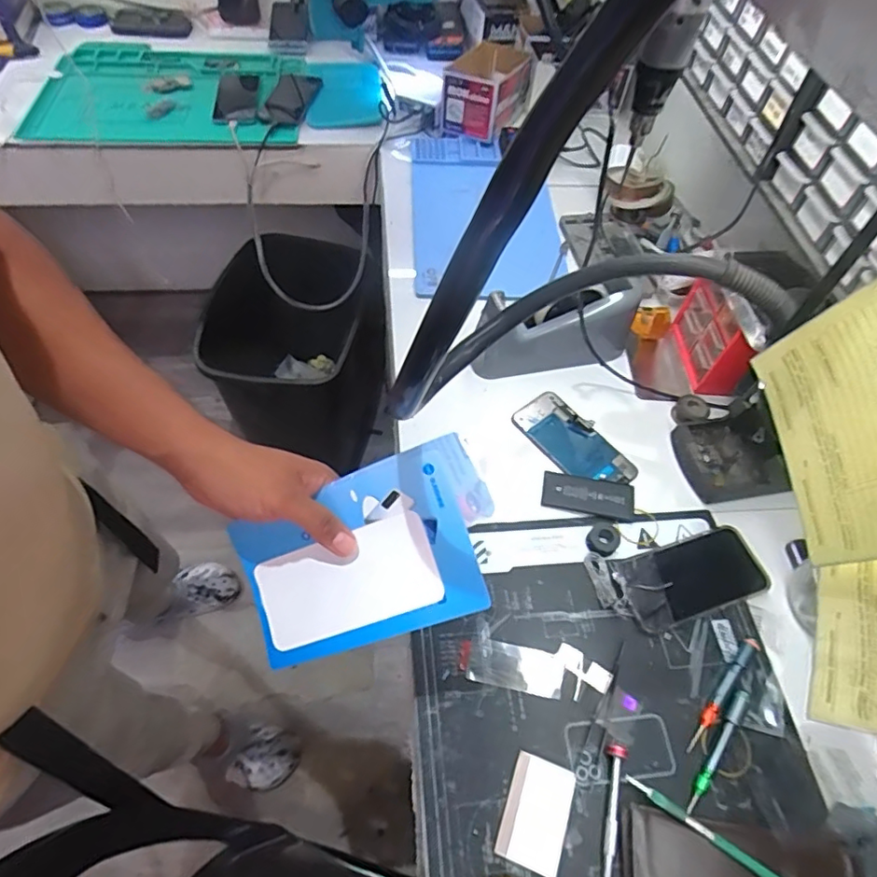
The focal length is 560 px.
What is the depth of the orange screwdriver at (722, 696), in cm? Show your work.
Edge pixels: (753, 639), (689, 752)
True size parallel to the image plane ≈ 11.8 cm
Size in pixels = √((753 - 689)² + (752 - 639)²) = 130 px
Depth = focal length · true size / size in pixels = 560 · 11.8 / 130 = 50.8 cm
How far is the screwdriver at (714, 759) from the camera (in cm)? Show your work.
Edge pixels: (746, 691), (688, 814)
True size parallel to the image plane ≈ 11.7 cm
Size in pixels = √((746 - 688)² + (814 - 691)²) = 136 px
Depth = focal length · true size / size in pixels = 560 · 11.7 / 136 = 48.2 cm
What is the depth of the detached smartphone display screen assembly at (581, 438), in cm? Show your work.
Edge pixels: (538, 395), (629, 483)
True size parallel to the image plane ≈ 14.8 cm
Size in pixels = √((629 - 538)² + (483 - 395)²) = 127 px
Depth = focal length · true size / size in pixels = 560 · 14.8 / 127 = 65.3 cm
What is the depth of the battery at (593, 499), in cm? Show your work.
Edge pixels: (542, 489), (634, 506)
True size parallel to the image plane ≈ 10.3 cm
Size in pixels = √((634 - 542)² + (506 - 489)²) = 94 px
Depth = focal length · true size / size in pixels = 560 · 10.3 / 94 = 61.4 cm
